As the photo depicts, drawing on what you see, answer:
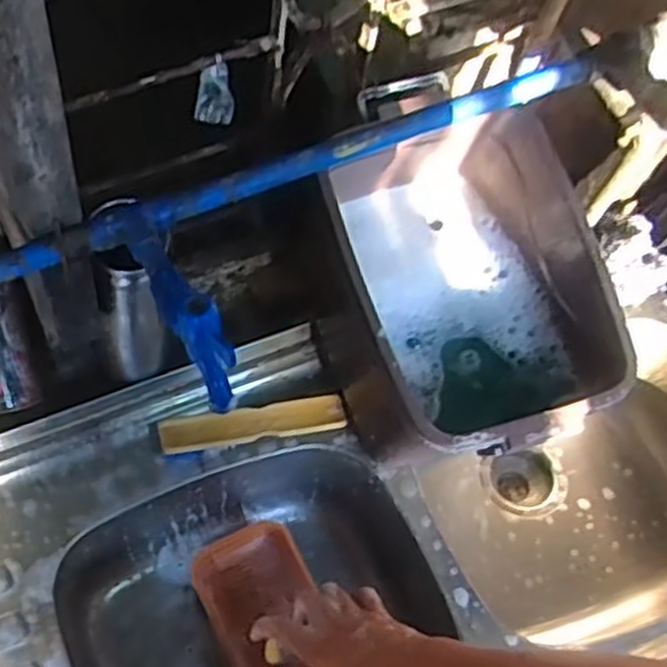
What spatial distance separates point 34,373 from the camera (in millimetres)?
818

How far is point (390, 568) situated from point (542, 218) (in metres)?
0.402

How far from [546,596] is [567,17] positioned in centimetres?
64.6

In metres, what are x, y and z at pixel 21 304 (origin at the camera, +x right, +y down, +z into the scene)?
(-0.331, -0.029, 0.812)

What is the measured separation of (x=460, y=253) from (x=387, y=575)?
0.369m

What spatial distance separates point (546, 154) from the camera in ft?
2.821

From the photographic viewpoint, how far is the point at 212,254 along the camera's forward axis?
976mm

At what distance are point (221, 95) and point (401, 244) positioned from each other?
240mm

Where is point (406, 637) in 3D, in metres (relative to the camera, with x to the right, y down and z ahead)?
(0.059, 0.242, 0.599)

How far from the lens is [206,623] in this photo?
88.3 cm

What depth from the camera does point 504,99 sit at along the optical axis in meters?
0.763

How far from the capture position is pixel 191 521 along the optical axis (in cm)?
91.6

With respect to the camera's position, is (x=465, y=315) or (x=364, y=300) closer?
(x=364, y=300)

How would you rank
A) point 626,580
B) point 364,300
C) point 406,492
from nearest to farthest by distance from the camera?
point 364,300 → point 406,492 → point 626,580

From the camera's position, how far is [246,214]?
0.988 meters

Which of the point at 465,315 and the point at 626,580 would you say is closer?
the point at 465,315

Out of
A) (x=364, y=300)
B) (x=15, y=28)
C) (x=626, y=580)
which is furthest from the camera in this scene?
(x=626, y=580)

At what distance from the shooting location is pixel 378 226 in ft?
2.928

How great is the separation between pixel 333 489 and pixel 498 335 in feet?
0.818

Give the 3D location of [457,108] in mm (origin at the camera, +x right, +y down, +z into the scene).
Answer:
(96, -179, 759)

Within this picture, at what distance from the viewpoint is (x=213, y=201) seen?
657mm

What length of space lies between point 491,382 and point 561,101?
1.269ft

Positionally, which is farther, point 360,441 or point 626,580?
point 626,580
